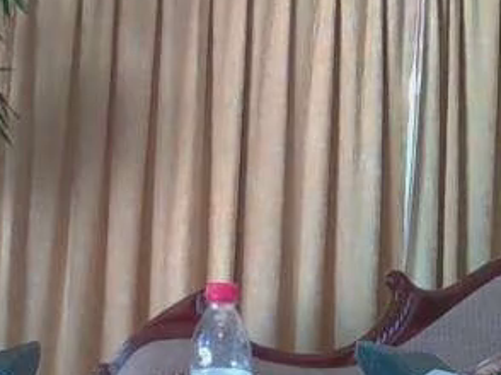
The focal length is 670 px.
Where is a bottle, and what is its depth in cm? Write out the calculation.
Location: (222, 369)
Edges: (193, 346), (249, 346)
Apparent size = 249 - 193 = 56 px
True size ≈ 5.7 cm
Depth = focal length * true size / apparent size = 670 * 5.7 / 56 = 68.2 cm
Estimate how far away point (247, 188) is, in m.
2.627
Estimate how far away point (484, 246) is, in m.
2.542
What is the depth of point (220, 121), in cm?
264.1
